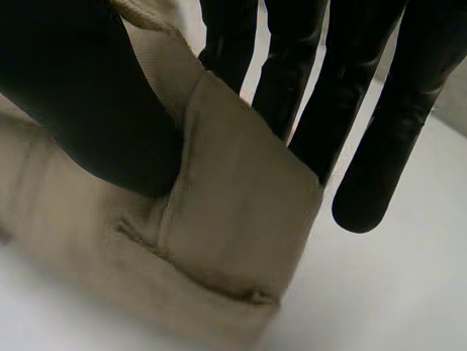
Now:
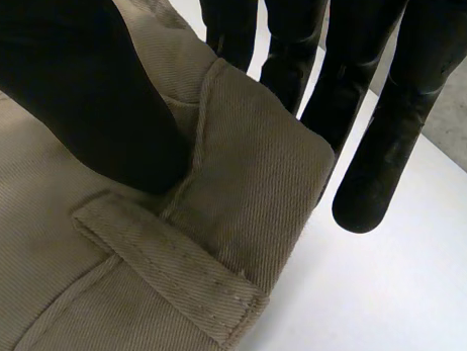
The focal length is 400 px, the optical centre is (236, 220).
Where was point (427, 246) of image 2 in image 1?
out of view
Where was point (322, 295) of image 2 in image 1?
[376, 304]
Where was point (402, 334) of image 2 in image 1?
[450, 335]
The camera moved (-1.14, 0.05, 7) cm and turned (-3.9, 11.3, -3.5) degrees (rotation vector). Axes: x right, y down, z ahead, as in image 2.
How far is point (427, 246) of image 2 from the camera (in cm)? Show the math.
Same point in image 1: out of view, so can't triangulate
Depth by eye ≈ 33.0 cm
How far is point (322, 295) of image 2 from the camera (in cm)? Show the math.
Same point in image 1: (376, 304)
Lens distortion: small
Corrected for the turn = (376, 304) rotated by (3.9, -11.3, 3.5) degrees = (287, 278)
Parallax in x = 287 − 322 = -35 px
Pixels from centre = 287 − 236 = 51 px
Depth = (focal length × move right − pixels from centre × move ahead) / parallax = (400 × (-1.14) − 51 × 7) / (-35) = (-456 − 357) / (-35) = -813 / (-35) = 23.2 cm
